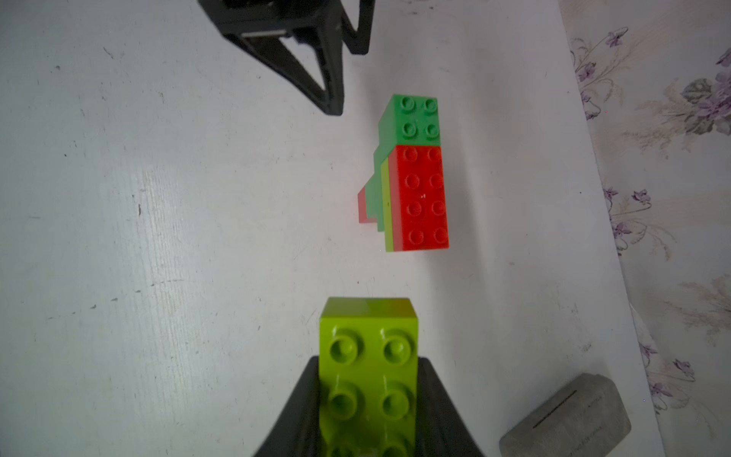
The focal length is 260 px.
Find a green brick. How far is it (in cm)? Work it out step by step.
Location: (369, 329)
Edges: (319, 377), (416, 378)
Size in the image = sqrt((416 - 319)**2 + (378 - 377)**2) = 97 px
Physical size ~ 3.1 cm
Distance from the camera = focal length * physical size / size in the image = 260 * 3.1 / 97 = 8.3 cm
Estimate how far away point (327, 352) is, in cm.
8.0
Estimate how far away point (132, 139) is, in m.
0.247
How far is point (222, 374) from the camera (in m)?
0.246
